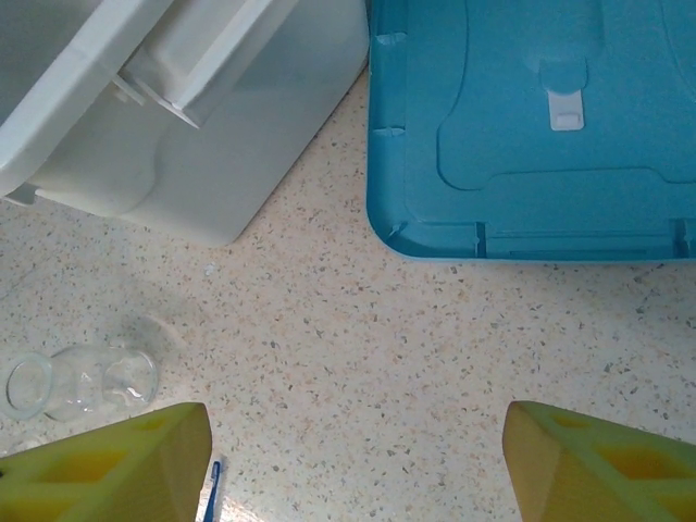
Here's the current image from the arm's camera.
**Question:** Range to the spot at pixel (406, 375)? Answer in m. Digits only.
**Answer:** 0.252

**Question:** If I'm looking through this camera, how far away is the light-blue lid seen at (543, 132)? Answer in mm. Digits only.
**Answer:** 262

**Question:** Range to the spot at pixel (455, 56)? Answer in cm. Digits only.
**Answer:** 28.7

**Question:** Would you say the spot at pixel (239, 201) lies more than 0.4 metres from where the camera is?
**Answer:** No.

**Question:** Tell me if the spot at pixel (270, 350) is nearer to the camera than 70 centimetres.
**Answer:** Yes.

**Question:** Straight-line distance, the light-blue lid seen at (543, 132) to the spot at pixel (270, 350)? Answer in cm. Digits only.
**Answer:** 21.9

